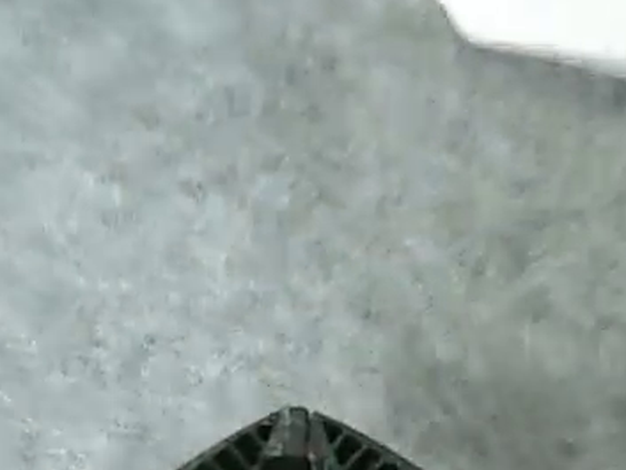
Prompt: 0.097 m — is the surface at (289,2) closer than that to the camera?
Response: nope

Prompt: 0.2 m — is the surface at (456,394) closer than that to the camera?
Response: yep

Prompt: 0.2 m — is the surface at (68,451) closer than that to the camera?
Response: yep

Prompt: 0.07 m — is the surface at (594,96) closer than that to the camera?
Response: nope

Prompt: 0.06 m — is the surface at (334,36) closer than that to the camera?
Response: nope

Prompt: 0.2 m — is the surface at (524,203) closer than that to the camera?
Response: yep

